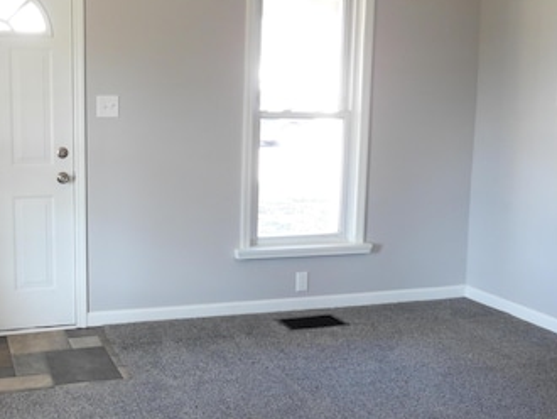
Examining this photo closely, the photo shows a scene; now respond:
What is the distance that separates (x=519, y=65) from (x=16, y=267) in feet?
10.6

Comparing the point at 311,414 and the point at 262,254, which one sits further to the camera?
the point at 262,254

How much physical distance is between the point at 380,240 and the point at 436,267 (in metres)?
0.48

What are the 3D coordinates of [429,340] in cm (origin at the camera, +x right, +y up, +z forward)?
(84, -73, 438)

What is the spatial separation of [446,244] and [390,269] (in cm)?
44

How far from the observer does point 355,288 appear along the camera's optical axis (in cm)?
500

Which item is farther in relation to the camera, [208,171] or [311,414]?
[208,171]

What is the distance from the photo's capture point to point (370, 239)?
196 inches

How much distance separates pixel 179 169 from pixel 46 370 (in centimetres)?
139

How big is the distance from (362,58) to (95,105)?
1685 mm

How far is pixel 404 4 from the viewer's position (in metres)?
4.85

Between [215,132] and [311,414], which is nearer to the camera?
[311,414]

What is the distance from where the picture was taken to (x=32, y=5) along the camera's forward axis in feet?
12.9

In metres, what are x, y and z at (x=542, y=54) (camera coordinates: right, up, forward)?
(1.52, 0.90, 4.60)

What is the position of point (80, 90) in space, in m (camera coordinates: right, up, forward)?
(-1.08, 0.65, 4.08)

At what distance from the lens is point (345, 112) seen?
485 centimetres

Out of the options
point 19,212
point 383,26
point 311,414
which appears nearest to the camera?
point 311,414

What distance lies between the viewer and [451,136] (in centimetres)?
513

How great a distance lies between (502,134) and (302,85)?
4.28ft

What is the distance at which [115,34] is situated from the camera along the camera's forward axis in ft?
13.5

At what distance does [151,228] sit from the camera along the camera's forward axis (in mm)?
4382

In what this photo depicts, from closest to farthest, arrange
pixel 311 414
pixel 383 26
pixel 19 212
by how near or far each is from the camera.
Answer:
pixel 311 414 → pixel 19 212 → pixel 383 26

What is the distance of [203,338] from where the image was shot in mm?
4207
